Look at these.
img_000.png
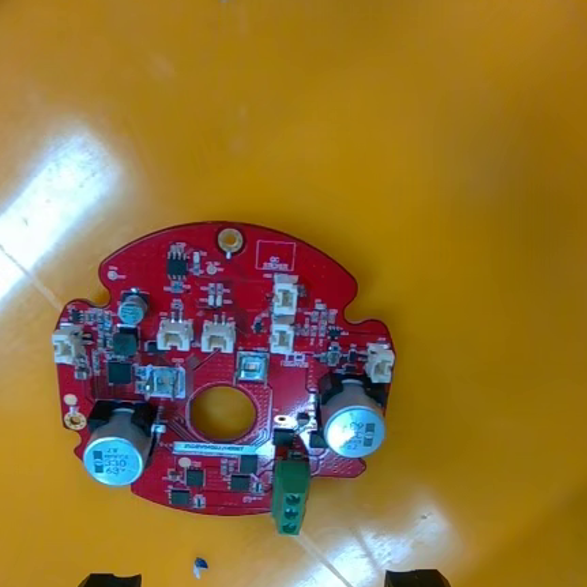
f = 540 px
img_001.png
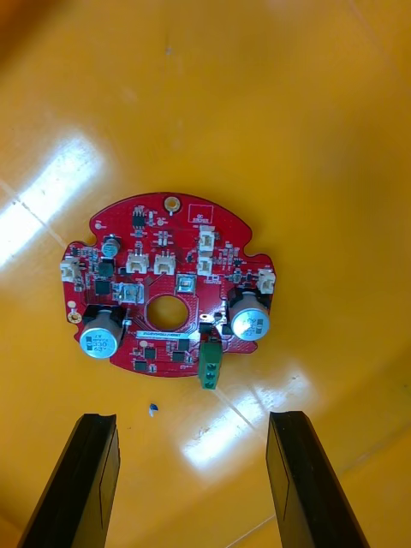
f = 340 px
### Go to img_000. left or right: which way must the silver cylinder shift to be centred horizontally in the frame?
Right

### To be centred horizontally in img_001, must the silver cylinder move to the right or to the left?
Right

